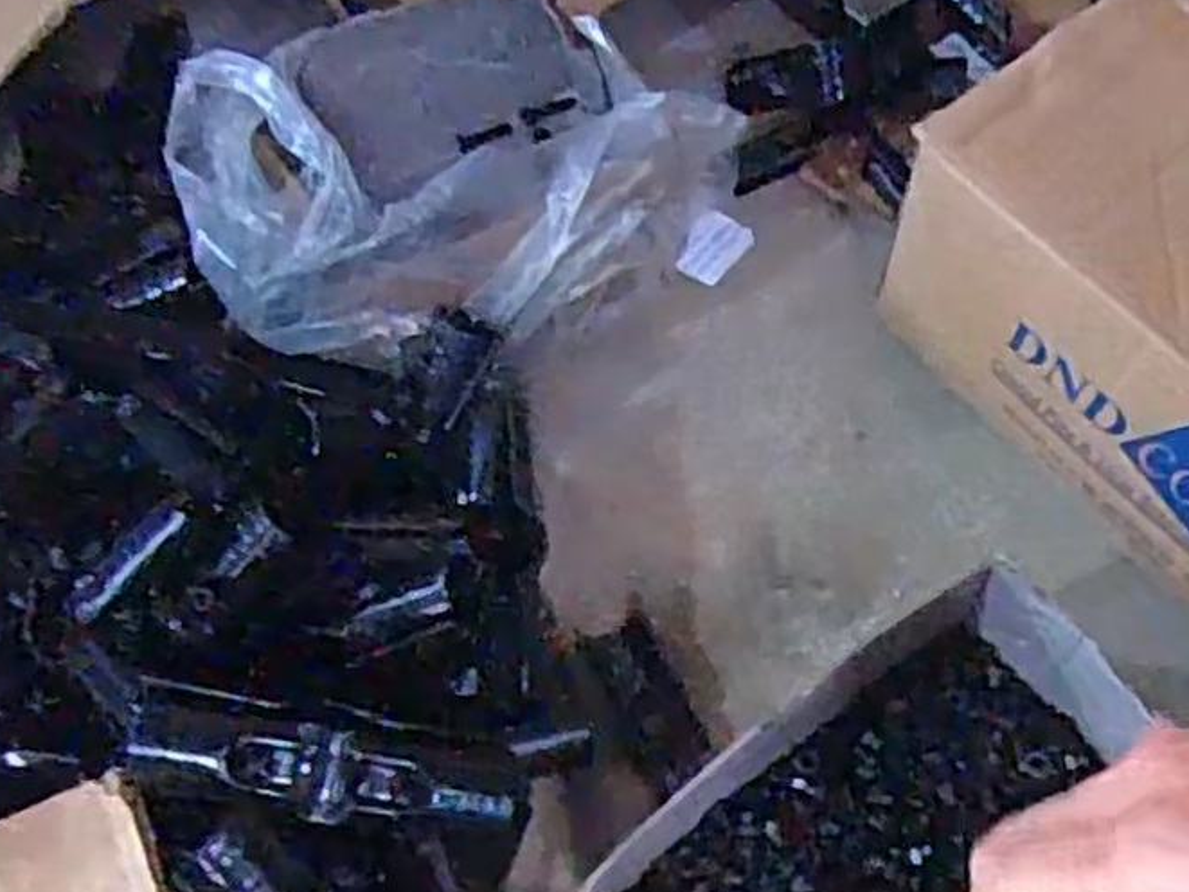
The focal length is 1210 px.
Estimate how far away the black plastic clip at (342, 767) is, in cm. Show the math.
Opposite edges: (128, 726), (505, 820)
Real span ≈ 13.5 cm
Span in the image = √((505 - 128)² + (820 - 726)²) = 389 px
Depth = focal length · real span / span in the image = 1210 · 13.5 / 389 = 42.0 cm
